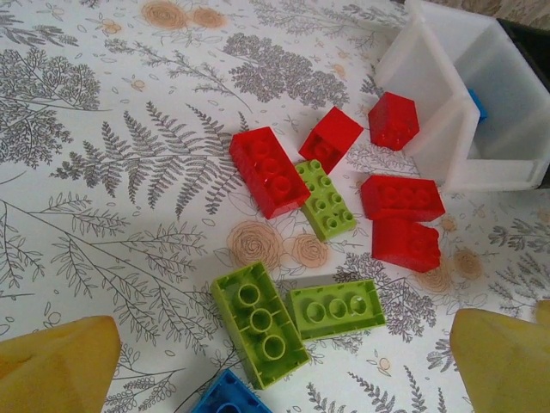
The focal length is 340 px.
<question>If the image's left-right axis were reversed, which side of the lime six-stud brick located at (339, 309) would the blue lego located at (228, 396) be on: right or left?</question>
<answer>right</answer>
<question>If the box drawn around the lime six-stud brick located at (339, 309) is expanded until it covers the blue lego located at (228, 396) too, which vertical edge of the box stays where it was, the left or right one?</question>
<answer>right</answer>
